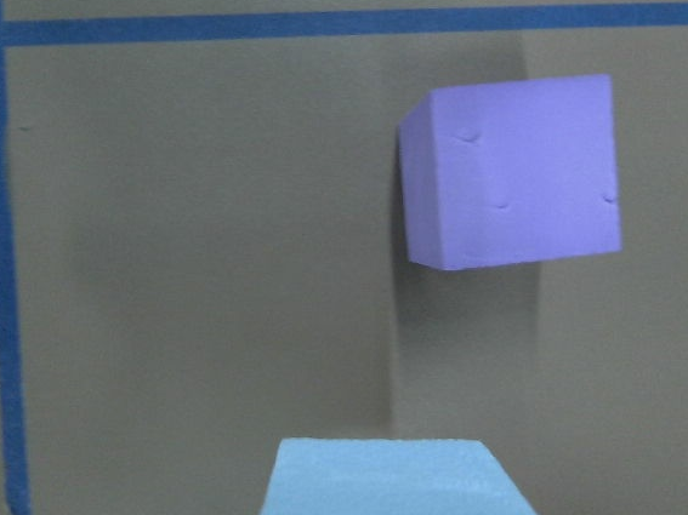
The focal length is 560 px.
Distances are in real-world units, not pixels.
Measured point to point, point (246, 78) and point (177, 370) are 0.13m apart.
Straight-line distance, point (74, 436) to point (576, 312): 0.22m.
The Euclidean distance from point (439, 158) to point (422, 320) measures 0.09m.
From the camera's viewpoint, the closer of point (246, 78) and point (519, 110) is point (519, 110).
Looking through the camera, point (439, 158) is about 0.18m away.
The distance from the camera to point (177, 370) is 0.24m.
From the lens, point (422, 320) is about 0.24m away.
